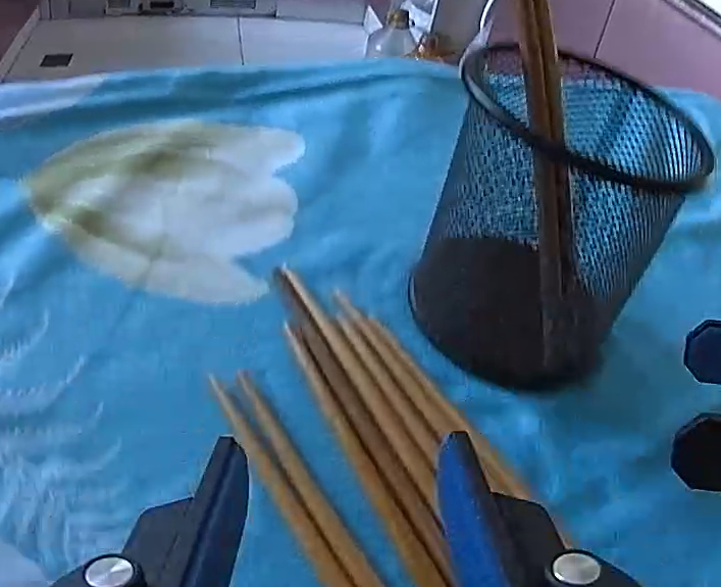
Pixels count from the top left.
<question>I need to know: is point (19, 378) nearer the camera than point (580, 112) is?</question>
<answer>Yes.</answer>
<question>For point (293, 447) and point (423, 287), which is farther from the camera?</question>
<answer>Point (423, 287).</answer>
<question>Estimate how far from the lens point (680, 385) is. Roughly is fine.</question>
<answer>24 cm.</answer>
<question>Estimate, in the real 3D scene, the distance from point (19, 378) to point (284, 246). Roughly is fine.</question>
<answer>12 cm.</answer>
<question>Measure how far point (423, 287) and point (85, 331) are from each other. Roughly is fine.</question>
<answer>13 cm.</answer>
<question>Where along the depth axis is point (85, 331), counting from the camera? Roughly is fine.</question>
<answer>21 cm.</answer>
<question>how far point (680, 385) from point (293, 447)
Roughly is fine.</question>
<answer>17 cm.</answer>
